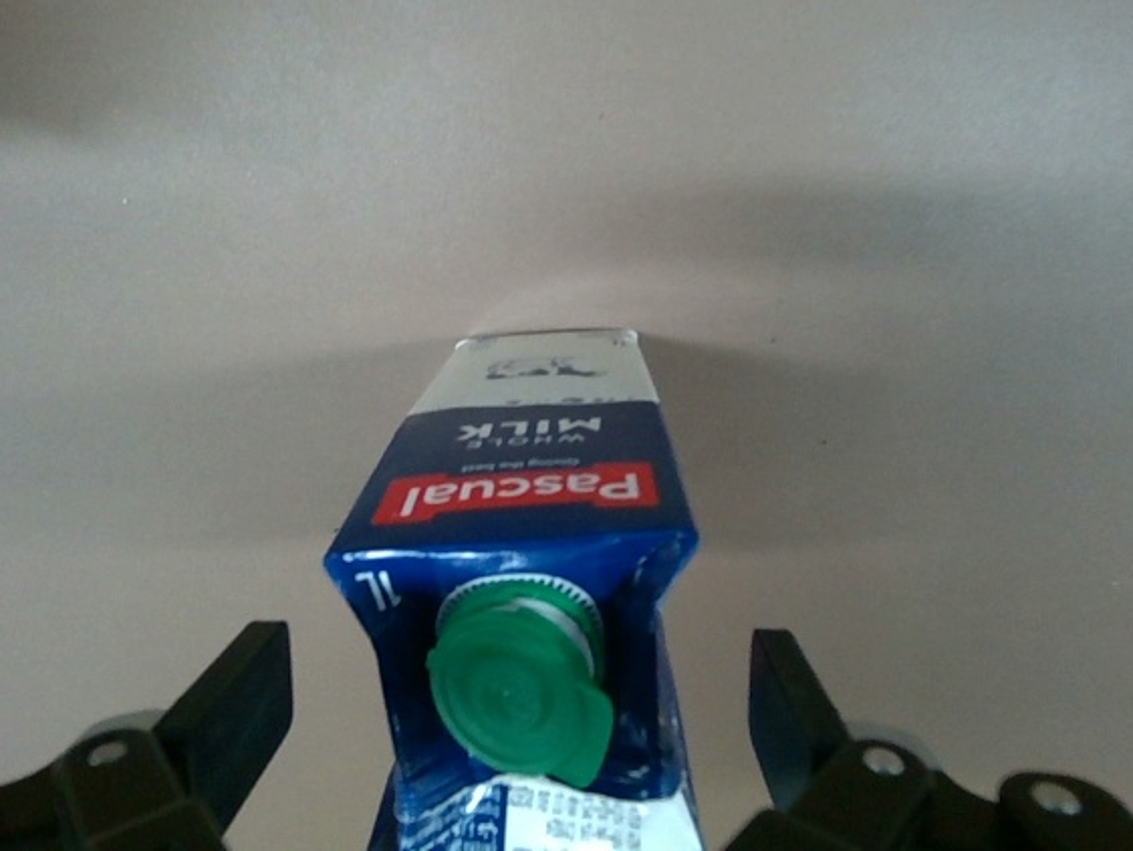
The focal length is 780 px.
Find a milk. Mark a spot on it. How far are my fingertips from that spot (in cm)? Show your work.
Where the fingertips would meet: at (521, 671), depth ≈ 16.4 cm
Milk: at (525, 549), depth ≈ 14.3 cm
Ahead = object depth - fingertip depth = 14.3 - 16.4 = -2.1 cm
Right of the fingertips ≈ 0.2 cm
Down from the fingertips ≈ -3.1 cm
Straight-line distance = sqrt(ahead^2 + right^2 + down^2) = sqrt((-2.1)^2 + 0.2^2 + (-3.1)^2) = 3.7 cm
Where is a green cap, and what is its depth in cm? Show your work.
Pixel: (517, 690)
Edge pixels: (504, 770), (544, 575)
Size in pixels = sqrt((544 - 504)^2 + (770 - 575)^2) = 199 px
True size ≈ 3.4 cm
Depth = focal length * true size / size in pixels = 780 * 3.4 / 199 = 13.3 cm
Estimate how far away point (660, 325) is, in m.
0.327
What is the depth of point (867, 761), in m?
0.105
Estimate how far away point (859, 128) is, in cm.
30.6
